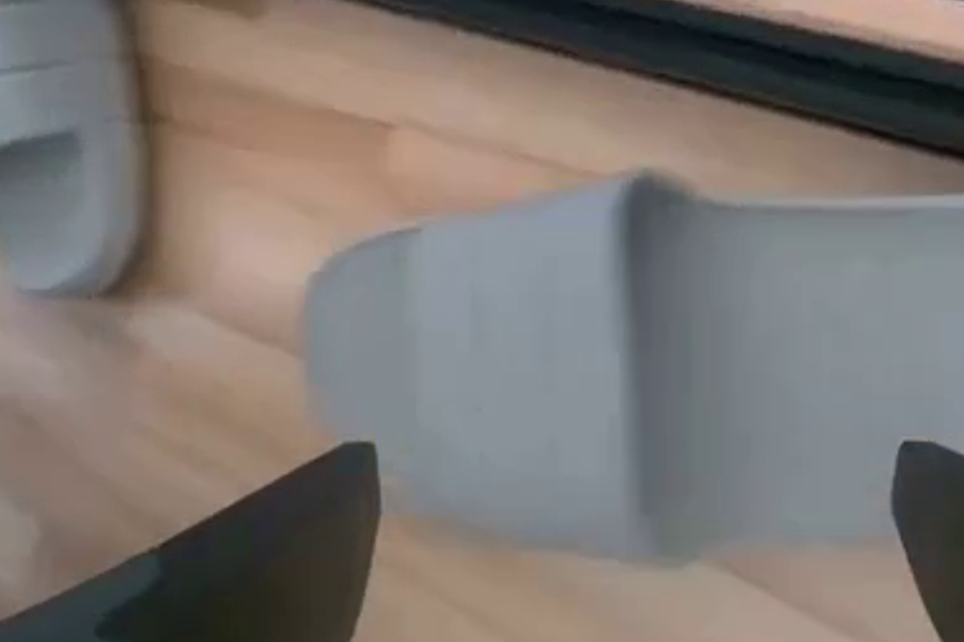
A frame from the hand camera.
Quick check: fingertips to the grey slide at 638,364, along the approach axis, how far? Around 0.091 m forward.
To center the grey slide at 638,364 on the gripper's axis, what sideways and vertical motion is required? Move 0.006 m right and 0.023 m down.
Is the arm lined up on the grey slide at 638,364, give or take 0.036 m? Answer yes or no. yes
